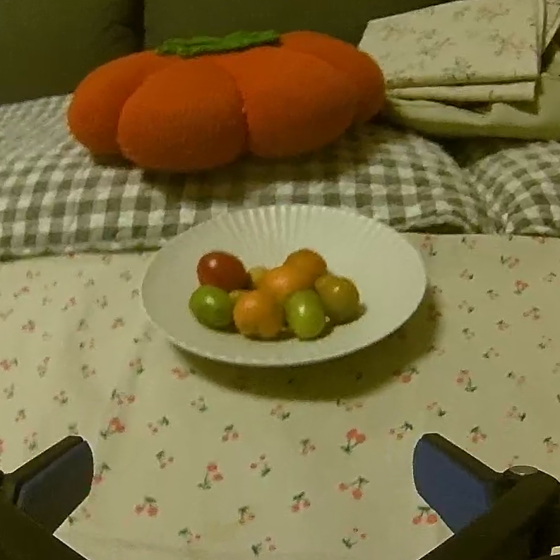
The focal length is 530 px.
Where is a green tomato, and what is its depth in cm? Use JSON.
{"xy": [212, 306], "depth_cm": 36.5}
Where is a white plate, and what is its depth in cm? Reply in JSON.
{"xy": [365, 251], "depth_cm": 42.8}
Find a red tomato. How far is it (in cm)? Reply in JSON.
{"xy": [219, 270], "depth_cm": 39.3}
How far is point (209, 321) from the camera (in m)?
0.368
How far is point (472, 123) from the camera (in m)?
0.568
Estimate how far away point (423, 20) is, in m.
0.675
